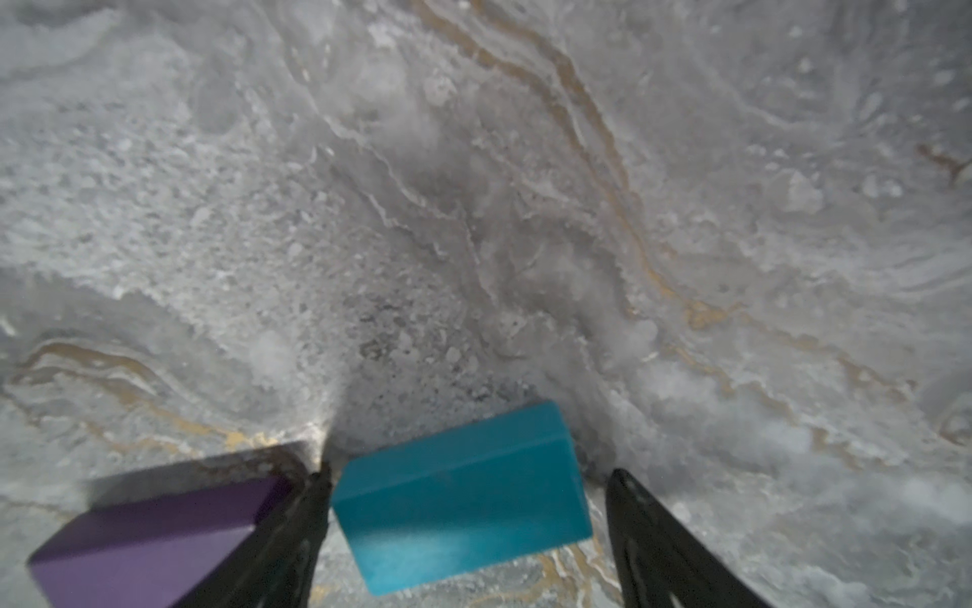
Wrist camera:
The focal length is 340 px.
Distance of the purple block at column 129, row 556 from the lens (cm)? Approx. 8.5 centimeters
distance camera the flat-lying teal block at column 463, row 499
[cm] Approx. 8.3 centimeters
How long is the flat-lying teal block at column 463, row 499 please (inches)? Approx. 2.4 inches
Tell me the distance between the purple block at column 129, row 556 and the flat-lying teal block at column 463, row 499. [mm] Approx. 85 millimeters
